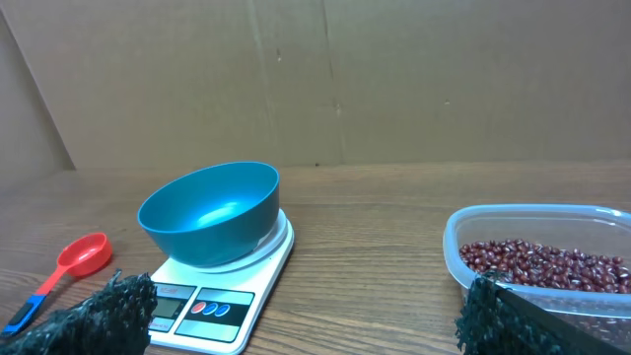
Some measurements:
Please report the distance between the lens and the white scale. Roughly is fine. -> 34 cm
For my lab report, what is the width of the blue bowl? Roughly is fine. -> 14 cm
